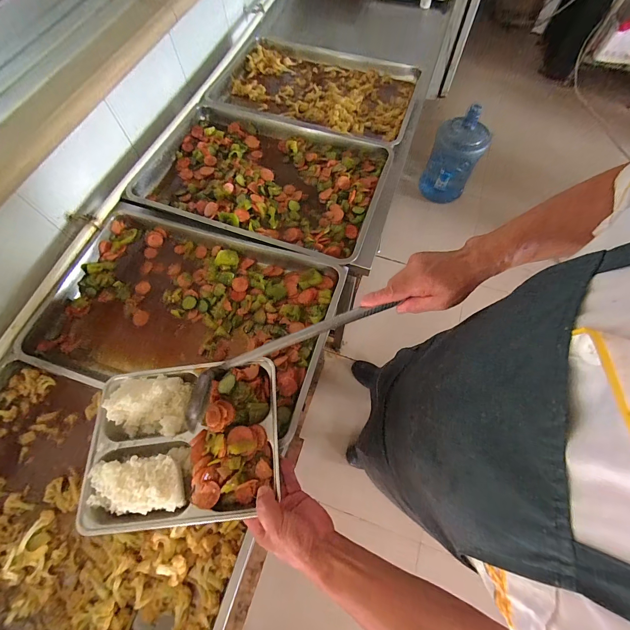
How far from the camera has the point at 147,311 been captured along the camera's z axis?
0.69m

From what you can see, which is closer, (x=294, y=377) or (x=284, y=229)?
(x=294, y=377)

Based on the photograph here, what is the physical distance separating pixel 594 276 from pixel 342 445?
124.5 cm

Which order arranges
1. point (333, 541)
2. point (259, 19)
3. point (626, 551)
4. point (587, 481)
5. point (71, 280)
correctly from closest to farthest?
point (626, 551) → point (587, 481) → point (333, 541) → point (71, 280) → point (259, 19)

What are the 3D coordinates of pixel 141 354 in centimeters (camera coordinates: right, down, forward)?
(-37.4, 8.5, 66.2)

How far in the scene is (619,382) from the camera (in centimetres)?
15.6

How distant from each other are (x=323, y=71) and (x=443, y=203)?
1.20 metres

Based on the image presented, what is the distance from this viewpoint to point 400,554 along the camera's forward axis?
1.15 meters

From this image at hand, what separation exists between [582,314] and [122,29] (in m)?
1.27

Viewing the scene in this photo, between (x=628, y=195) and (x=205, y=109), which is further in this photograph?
(x=205, y=109)

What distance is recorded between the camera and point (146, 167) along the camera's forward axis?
2.680ft

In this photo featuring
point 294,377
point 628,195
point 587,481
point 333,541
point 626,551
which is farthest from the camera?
point 294,377

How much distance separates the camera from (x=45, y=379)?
0.63m

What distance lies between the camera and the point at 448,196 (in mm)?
1921

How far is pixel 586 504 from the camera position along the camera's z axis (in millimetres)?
170

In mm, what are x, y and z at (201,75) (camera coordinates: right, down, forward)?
(-500, -1053, 1350)

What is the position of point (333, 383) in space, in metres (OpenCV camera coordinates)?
(0.086, 0.318, 1.424)

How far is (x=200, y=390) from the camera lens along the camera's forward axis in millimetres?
417

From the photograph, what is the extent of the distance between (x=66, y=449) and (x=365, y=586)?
0.58 metres

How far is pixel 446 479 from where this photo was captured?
29.3 centimetres

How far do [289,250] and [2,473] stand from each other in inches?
27.11

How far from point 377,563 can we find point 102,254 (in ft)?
2.71

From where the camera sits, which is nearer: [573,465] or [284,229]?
[573,465]
